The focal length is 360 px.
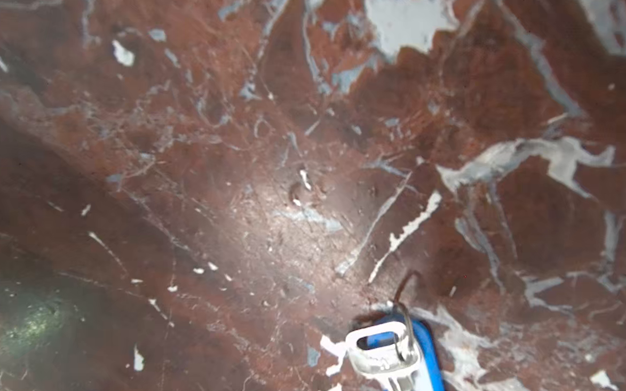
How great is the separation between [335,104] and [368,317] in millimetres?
66

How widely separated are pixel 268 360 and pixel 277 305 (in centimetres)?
2.5

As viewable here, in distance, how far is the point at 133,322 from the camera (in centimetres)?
15.2

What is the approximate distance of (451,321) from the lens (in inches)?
4.33

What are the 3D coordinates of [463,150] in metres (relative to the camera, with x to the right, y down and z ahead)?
(0.040, -0.011, 0.092)

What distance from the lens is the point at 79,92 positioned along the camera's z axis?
12.1 cm

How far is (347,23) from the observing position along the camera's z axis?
0.09m

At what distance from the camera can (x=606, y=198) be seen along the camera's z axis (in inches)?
3.32

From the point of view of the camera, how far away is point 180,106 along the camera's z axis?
0.11 meters

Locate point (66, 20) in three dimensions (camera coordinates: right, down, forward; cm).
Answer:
(-6.6, -4.4, 11.4)

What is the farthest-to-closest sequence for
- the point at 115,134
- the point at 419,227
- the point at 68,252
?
the point at 68,252 > the point at 115,134 > the point at 419,227

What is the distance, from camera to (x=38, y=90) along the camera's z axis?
12.5 cm

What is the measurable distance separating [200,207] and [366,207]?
0.05 m

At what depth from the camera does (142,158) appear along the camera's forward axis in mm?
123

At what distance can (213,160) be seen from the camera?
116 millimetres

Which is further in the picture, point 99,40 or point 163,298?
point 163,298

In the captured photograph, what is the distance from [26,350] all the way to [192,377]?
0.08 meters

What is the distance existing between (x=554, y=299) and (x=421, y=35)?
8.0cm

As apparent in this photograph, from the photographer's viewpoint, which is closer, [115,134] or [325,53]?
[325,53]

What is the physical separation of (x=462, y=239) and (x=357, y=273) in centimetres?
3.5

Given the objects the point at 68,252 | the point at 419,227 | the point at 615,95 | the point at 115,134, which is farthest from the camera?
the point at 68,252

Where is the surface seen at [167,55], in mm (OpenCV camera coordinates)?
(-38, -35, 108)

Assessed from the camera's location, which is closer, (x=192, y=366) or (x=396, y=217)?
(x=396, y=217)
